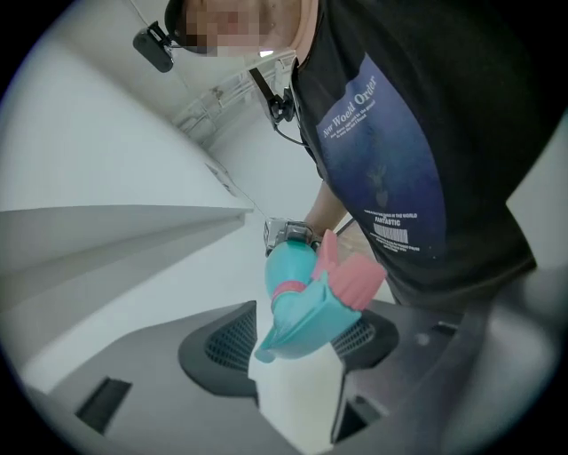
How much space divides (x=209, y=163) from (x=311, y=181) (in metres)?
1.71

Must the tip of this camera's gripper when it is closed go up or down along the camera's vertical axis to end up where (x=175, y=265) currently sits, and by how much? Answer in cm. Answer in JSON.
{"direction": "down", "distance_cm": 9.1}

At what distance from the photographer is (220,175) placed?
178.9 cm

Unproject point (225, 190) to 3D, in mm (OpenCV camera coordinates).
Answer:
(-668, -389, 1355)

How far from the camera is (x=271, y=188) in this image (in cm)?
232.4

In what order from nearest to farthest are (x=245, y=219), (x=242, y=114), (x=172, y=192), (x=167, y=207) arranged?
(x=167, y=207)
(x=172, y=192)
(x=245, y=219)
(x=242, y=114)

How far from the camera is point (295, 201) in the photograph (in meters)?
2.38

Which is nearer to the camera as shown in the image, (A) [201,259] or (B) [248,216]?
(A) [201,259]

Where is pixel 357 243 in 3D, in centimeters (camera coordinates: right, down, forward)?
(106.6, 25.4, 191.0)

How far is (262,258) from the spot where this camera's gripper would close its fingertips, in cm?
126.0

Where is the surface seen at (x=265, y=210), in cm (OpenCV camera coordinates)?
(-38.2, -28.8, 233.8)

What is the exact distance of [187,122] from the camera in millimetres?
1362

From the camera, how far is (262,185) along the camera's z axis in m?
2.31

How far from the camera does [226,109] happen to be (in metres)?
1.77

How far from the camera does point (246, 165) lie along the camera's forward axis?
2254 mm

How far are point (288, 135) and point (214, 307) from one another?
277.6 centimetres

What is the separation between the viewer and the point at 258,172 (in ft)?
7.50

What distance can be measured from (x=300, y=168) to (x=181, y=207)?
224.7 cm

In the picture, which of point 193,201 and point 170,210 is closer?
point 170,210

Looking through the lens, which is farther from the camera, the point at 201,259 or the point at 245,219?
the point at 245,219

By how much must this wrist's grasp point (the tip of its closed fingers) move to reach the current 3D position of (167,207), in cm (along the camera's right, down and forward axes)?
(-41.0, -11.7, 24.9)

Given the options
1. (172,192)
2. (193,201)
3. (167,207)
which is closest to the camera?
(167,207)

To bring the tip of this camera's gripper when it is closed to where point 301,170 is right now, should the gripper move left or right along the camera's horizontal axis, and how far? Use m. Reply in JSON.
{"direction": "right", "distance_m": 0.247}

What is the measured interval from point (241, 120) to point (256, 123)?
0.31 m

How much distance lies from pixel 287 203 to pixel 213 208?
1.71m

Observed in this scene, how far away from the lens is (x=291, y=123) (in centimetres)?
225.7

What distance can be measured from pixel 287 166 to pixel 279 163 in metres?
0.17
